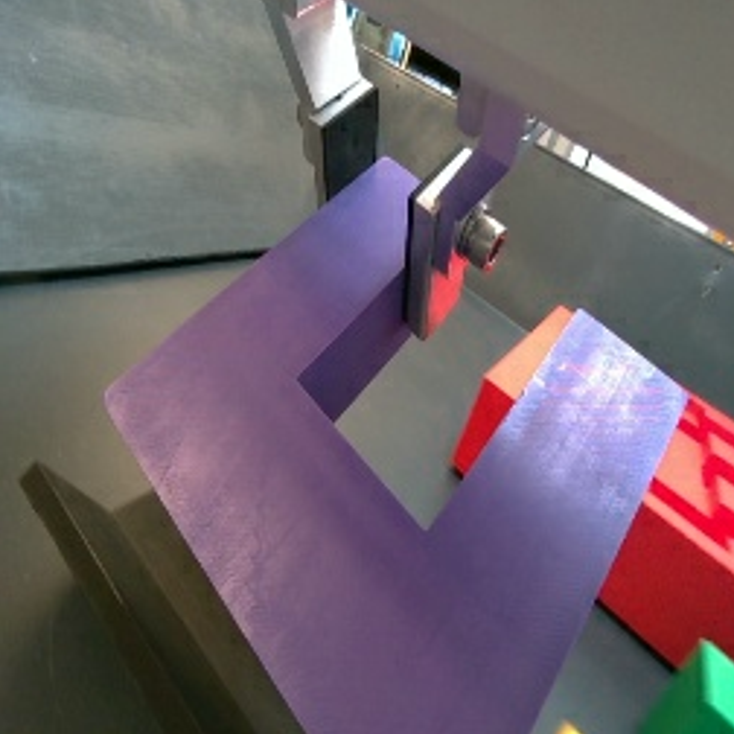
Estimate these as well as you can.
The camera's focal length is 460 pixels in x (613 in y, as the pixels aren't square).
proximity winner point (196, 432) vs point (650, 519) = point (196, 432)
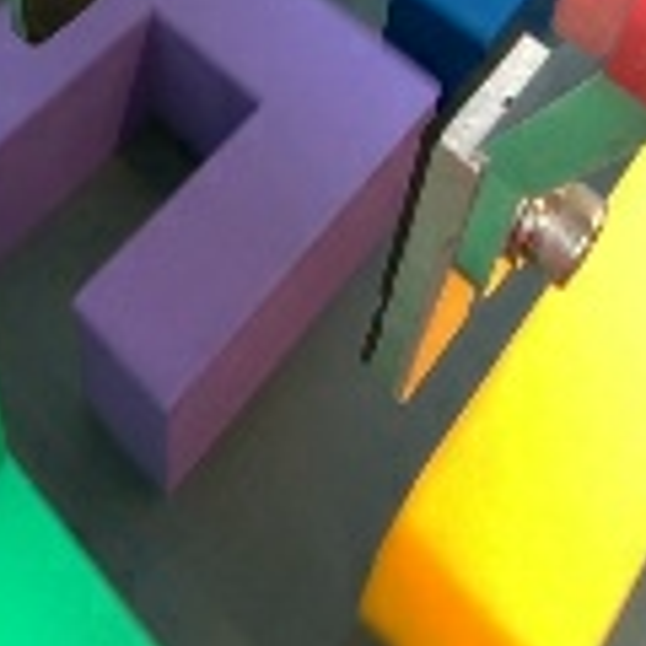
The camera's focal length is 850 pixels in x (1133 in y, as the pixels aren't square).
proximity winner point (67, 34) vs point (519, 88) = point (519, 88)
